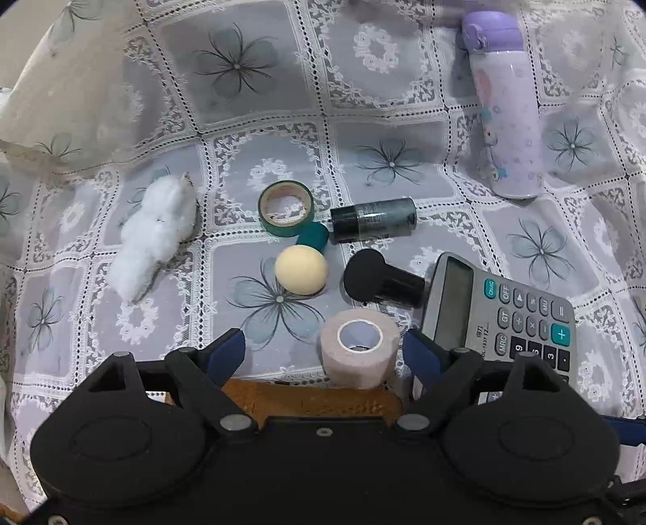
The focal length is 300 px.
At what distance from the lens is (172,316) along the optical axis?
0.688 feet

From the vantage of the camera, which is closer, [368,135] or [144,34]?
[144,34]

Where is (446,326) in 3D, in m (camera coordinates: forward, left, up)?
(0.184, -0.079, -0.041)

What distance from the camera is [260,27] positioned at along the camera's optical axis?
17.2cm

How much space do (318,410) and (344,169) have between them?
0.22 m

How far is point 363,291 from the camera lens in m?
0.20

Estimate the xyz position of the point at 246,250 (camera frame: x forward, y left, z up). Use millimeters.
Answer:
(243, 66, 11)

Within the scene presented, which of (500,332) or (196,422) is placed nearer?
(196,422)

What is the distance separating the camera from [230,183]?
27.5cm

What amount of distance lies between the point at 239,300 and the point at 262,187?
0.378ft

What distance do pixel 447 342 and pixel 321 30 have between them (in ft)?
0.82

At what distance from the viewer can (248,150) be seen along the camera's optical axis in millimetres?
278

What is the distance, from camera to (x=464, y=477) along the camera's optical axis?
0.04 m

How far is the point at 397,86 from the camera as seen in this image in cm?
22.7

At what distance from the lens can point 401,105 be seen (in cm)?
23.7

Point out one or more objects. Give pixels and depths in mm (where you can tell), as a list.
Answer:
- folded cream cloth (69, 93)
- dark bottle (374, 218): 232 mm
- beige bandage roll (357, 347)
- green tape roll (286, 208): 263 mm
- white cotton wad (156, 238): 208 mm
- pale yellow sponge ball (301, 269): 198 mm

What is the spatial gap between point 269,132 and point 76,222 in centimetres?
24.2

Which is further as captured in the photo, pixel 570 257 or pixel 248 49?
pixel 570 257
